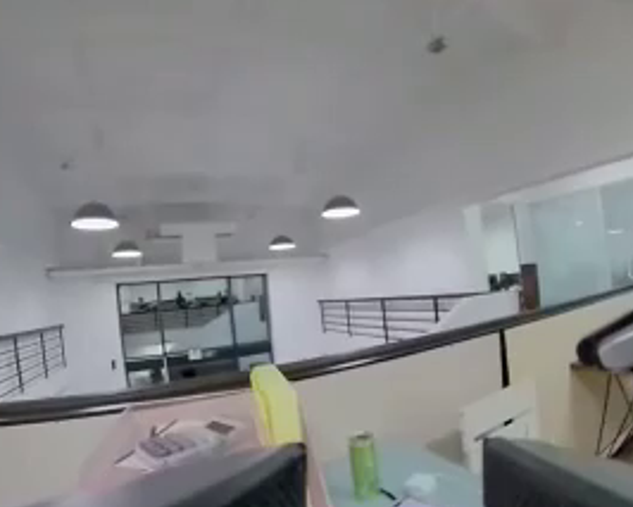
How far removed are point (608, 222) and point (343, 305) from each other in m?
4.383

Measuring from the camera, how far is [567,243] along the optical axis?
4552 mm

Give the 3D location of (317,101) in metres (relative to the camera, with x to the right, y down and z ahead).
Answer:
(-0.025, -1.880, 4.307)

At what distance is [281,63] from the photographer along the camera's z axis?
11.645 feet

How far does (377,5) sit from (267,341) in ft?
17.067

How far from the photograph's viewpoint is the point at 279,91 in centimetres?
404.6

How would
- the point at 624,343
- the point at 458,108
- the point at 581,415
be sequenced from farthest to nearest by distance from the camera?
1. the point at 458,108
2. the point at 581,415
3. the point at 624,343

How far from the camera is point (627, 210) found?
3.796 meters

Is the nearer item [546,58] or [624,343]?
[624,343]

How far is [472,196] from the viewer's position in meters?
4.035

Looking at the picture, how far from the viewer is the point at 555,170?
10.080ft

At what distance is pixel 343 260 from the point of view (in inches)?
247.25

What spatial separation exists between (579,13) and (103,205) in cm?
519.1

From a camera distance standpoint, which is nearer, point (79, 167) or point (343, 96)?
point (343, 96)

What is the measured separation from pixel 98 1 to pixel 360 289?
5.091m

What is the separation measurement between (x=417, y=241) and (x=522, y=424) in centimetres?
447.5

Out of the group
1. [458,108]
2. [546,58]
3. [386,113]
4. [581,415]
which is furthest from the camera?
[386,113]

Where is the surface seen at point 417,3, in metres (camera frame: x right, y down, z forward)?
(0.794, -2.210, 2.722)

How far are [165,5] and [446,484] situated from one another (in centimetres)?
359.2

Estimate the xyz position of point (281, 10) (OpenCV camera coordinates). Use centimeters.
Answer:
(-36.3, -209.2, 284.5)

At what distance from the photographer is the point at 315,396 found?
3.015ft

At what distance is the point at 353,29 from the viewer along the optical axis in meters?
3.093

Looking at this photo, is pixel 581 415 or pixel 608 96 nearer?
pixel 581 415
